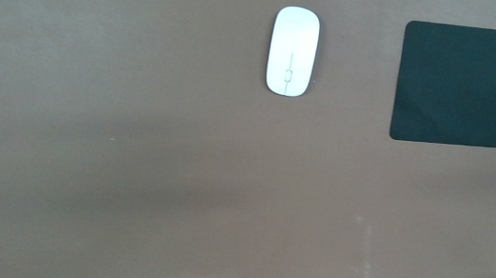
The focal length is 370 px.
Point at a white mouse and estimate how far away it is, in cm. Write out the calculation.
Position in the image: (295, 38)
Edges: (284, 95), (300, 7)
Apparent span = √((300 − 284)² + (95 − 7)²) = 89 px
Real span ≈ 11.4 cm
Depth = focal length × real span ÷ apparent span = 370 × 11.4 ÷ 89 = 47.4 cm
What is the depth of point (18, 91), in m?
0.484
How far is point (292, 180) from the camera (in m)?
0.544
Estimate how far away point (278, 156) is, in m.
0.532
